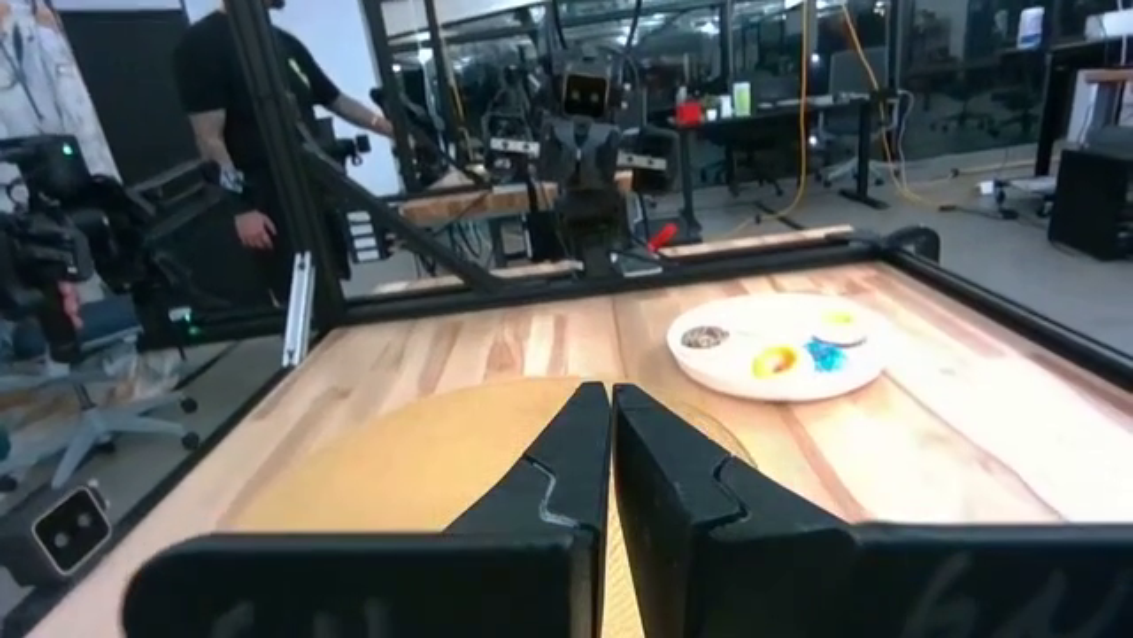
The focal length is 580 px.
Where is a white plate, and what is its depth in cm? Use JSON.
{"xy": [785, 319], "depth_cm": 56.6}
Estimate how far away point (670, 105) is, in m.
4.489
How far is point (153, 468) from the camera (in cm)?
212.6
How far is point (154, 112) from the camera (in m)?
2.799
